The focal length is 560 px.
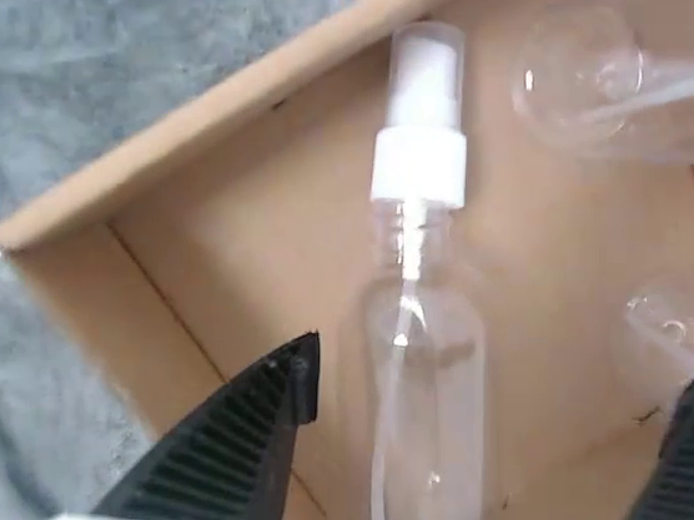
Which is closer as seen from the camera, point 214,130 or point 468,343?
point 214,130

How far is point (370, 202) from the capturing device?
0.541 ft

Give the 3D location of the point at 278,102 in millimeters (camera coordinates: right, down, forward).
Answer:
(-18, -42, 152)

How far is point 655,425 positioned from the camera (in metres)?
0.19

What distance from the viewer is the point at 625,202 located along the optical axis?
17.3cm

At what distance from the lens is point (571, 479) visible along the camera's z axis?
0.610 feet

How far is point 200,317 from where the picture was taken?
0.544ft

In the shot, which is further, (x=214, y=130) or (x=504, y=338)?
(x=504, y=338)

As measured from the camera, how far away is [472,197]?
169 millimetres

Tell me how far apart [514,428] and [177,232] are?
12.4 centimetres

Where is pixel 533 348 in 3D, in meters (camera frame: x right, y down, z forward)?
(0.061, 0.029, 0.181)

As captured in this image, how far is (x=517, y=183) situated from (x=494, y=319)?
0.142 ft

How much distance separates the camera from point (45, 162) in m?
0.15

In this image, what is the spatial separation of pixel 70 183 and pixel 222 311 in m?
0.07

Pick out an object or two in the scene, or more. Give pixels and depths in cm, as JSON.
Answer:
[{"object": "capped bottle", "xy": [423, 339], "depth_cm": 16.8}, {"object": "cardboard box", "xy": [219, 102], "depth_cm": 10.8}]

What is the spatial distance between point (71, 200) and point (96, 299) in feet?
0.10

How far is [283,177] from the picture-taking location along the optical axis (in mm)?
160
